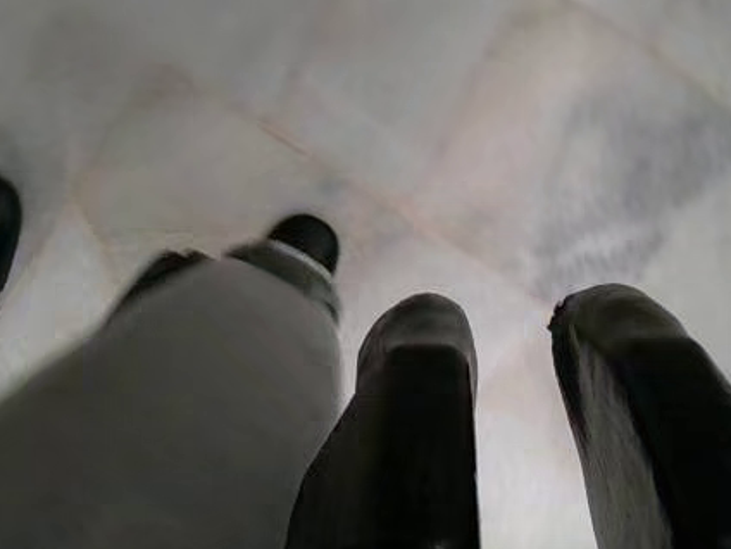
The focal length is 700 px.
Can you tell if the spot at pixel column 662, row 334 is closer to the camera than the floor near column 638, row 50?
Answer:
yep
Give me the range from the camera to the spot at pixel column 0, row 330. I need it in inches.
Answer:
25.8 in
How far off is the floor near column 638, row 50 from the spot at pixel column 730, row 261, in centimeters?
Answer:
22.0 cm
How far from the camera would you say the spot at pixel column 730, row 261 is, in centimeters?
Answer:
64.9 cm
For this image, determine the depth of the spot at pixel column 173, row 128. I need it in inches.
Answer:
24.8 in
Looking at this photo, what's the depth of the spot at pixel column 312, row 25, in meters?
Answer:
0.605 m
